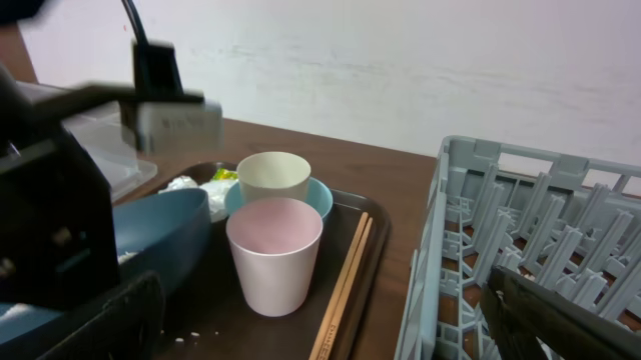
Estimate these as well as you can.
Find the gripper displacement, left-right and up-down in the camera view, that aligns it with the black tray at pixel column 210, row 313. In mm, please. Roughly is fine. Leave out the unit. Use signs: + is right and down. [-94, 153]
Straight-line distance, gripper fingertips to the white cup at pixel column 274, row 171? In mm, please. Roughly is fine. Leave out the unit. 268
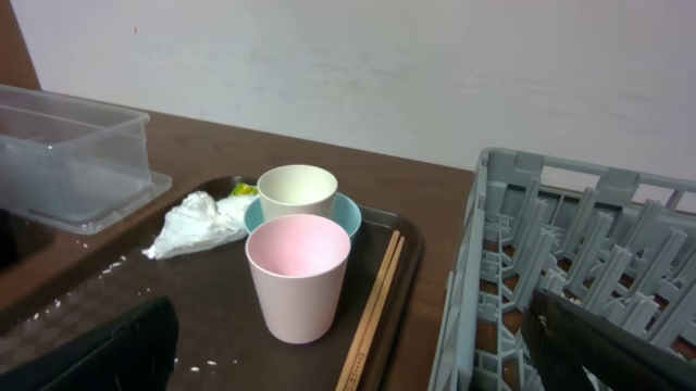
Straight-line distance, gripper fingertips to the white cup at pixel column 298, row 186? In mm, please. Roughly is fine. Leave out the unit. 270
